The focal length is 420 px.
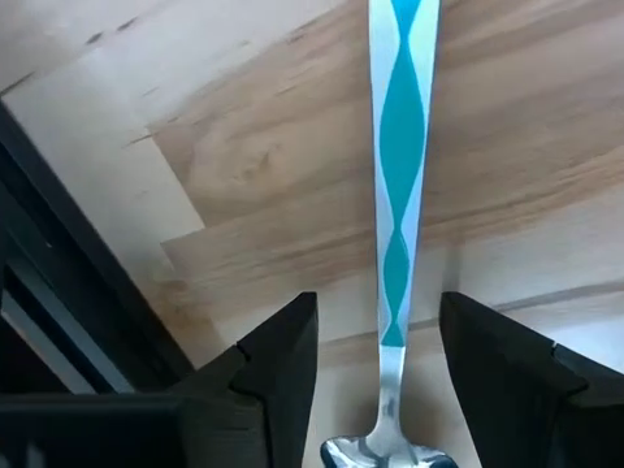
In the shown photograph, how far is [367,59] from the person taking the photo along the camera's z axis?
0.076 m

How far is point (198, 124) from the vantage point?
9.0cm

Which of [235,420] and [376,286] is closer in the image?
[235,420]

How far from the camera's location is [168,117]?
0.299ft

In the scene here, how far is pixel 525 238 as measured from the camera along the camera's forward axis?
0.085m

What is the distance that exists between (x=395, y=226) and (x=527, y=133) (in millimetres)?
30

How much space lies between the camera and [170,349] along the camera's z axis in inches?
4.83

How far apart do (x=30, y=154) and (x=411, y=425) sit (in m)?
0.121

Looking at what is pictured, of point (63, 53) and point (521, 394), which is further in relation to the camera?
point (63, 53)

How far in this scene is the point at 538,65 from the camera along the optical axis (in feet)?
0.230

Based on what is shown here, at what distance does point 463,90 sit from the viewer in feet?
0.246

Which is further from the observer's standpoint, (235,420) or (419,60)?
(419,60)

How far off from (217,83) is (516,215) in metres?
0.066

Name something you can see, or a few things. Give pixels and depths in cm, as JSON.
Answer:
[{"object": "black frame rail", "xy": [39, 260], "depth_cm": 9.9}, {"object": "teal-and-white handle", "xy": [397, 169], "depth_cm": 7.9}]

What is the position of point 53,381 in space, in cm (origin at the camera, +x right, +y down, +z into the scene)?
(-6.8, 3.9, 11.4)

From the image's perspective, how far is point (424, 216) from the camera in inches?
3.48

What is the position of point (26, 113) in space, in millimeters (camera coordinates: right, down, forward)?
(-63, -27, 98)

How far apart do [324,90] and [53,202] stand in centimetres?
7.0
